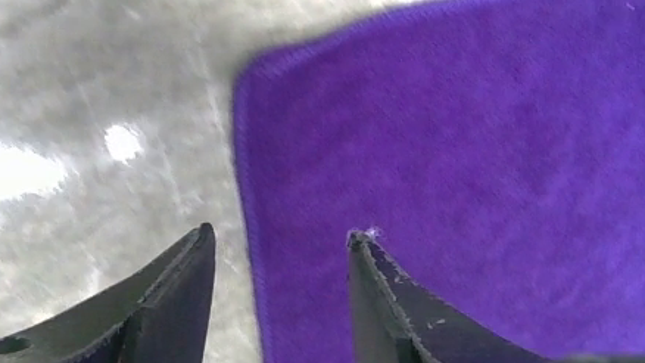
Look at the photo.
the purple towel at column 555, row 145 lateral position vs fingertips (cm): right 13.4
the purple towel forward distance from tips along the tool axis (cm): 12.0
